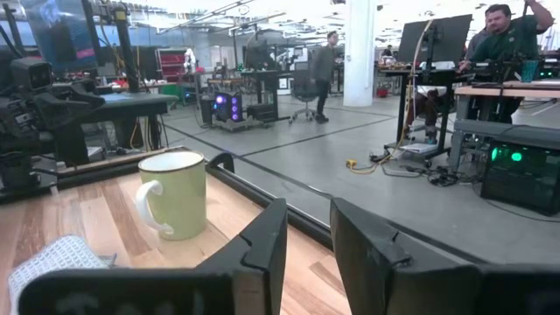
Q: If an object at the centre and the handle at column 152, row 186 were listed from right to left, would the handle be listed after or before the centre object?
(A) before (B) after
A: B
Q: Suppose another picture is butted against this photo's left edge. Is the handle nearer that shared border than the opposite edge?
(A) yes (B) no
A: A
